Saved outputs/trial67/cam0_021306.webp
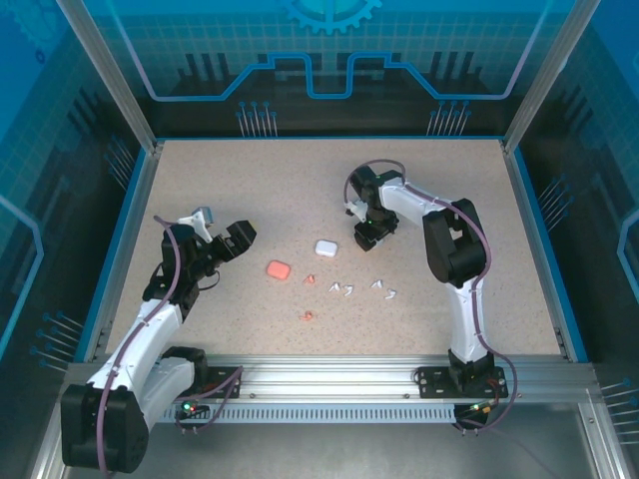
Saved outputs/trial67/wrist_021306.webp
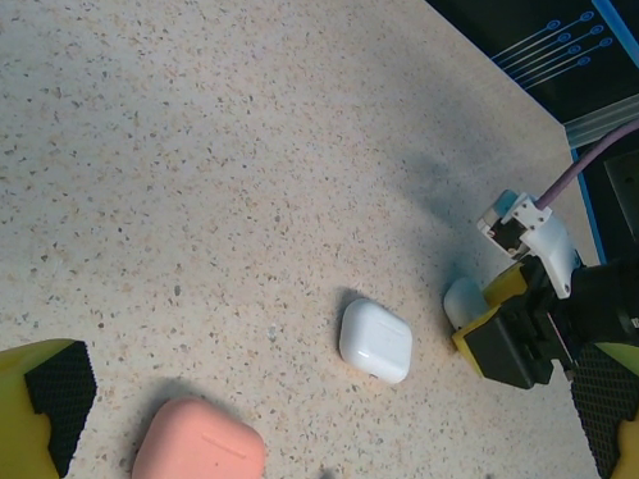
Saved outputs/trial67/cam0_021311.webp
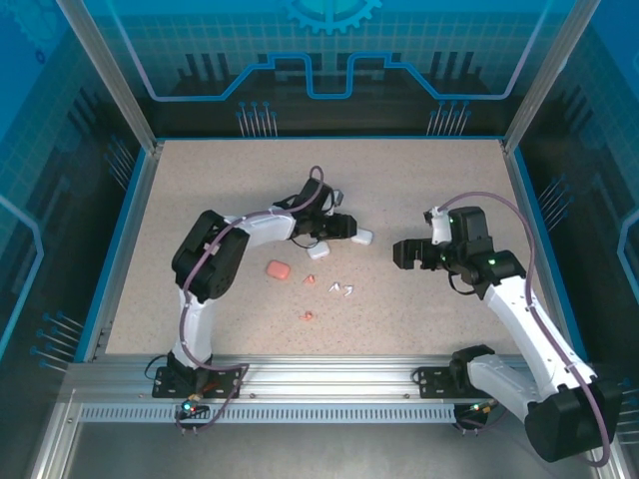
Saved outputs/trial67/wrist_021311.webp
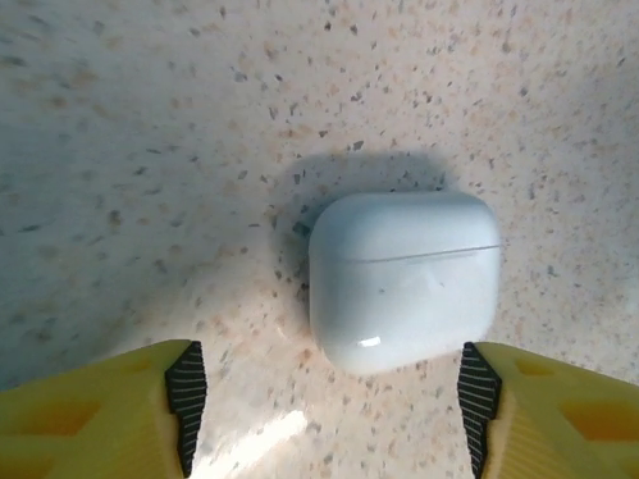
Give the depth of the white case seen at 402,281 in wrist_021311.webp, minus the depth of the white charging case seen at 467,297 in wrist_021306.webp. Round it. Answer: -30cm
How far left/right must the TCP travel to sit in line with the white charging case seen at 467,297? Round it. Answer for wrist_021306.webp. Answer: 11cm to the right
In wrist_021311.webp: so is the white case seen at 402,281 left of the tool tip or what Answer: no
